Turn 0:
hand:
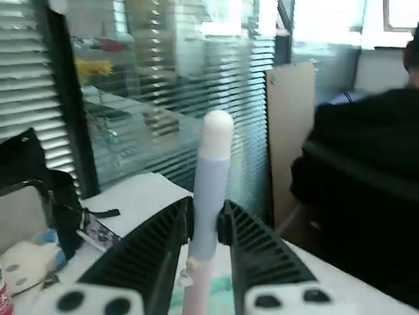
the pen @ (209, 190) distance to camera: 0.128 m
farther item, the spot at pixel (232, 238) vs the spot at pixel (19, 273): The spot at pixel (19, 273)
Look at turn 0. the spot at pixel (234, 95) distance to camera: 1.119 m
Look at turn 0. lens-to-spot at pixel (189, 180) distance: 1.042 m
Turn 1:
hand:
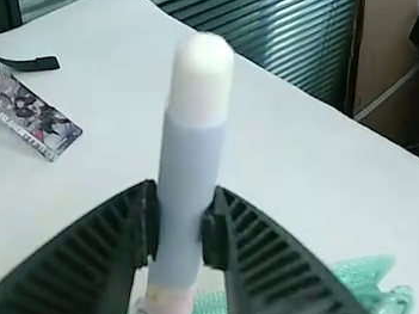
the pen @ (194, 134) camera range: 0.122 m
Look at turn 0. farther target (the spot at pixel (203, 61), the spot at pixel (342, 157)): The spot at pixel (203, 61)
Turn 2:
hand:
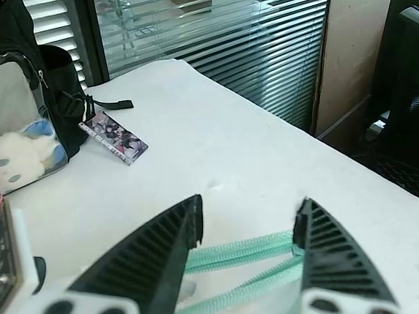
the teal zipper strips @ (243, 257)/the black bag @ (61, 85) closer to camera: The teal zipper strips
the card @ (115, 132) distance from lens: 0.523 m
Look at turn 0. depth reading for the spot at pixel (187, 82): 0.944 m
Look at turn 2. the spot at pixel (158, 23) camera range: 0.751 m
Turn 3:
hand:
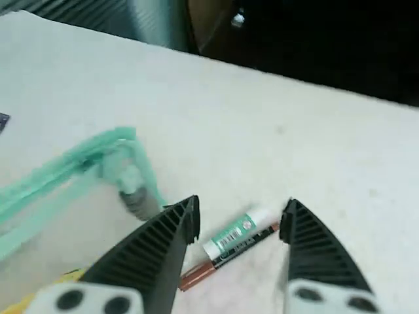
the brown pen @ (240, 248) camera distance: 0.307 m
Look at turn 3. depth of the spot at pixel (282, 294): 0.292 m
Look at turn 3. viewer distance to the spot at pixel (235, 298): 0.293 m
